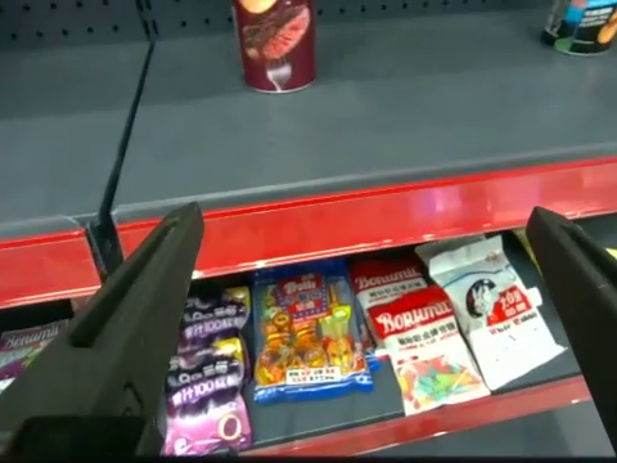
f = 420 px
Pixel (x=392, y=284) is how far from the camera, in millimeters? 674 millimeters
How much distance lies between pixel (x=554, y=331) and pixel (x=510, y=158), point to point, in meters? 0.481 meters
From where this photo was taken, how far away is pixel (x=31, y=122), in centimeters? 35.6 centimeters
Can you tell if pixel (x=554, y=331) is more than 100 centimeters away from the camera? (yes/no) no
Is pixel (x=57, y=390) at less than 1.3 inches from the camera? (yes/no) no
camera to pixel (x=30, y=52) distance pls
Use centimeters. 47.9 centimeters
